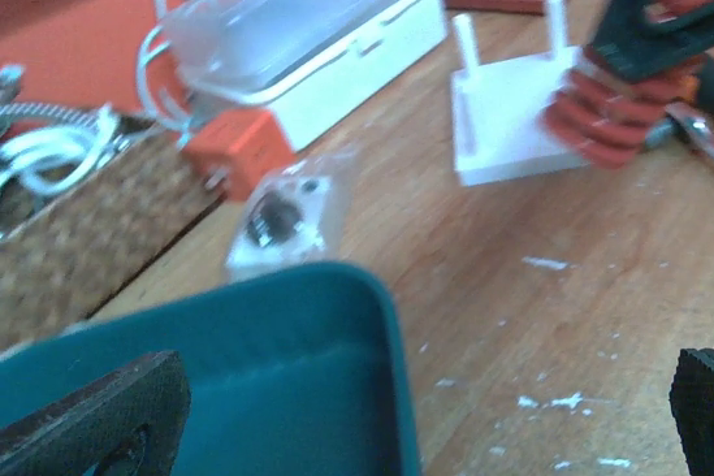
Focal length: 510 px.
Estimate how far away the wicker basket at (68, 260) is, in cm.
37.6
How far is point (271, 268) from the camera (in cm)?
32.1
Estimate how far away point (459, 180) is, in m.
0.394
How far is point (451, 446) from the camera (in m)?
0.244
